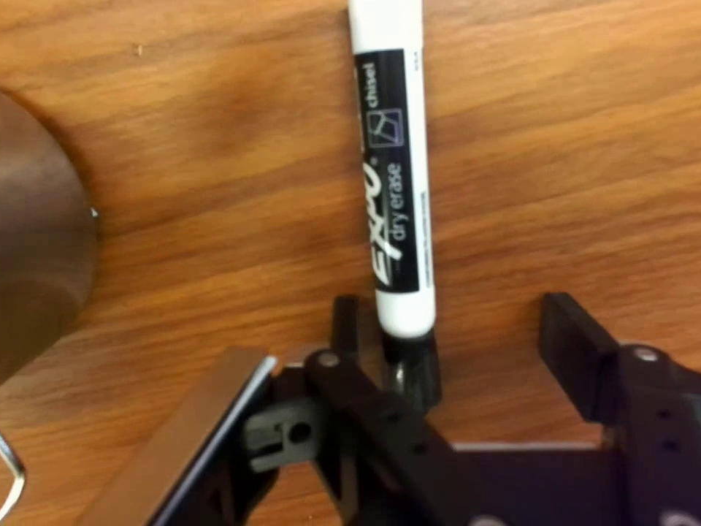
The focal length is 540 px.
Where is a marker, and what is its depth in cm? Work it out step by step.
Position in the image: (401, 280)
Opposite edges: (366, 206), (428, 203)
Size in pixels = sqrt((428 - 366)^2 + (206 - 203)^2) = 62 px
True size: about 1.7 cm
Depth = focal length * true size / size in pixels = 540 * 1.7 / 62 = 14.8 cm
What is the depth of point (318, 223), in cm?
16.2
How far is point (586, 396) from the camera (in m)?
0.136
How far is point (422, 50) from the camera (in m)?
0.147
